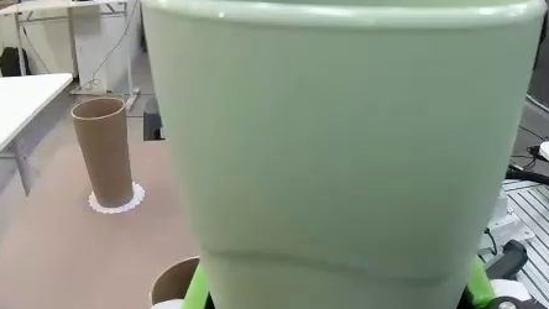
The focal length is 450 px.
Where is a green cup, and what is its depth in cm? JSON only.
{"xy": [338, 157], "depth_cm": 6.1}
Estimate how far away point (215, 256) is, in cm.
7.9
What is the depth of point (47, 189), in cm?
63.9
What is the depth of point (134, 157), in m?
0.77
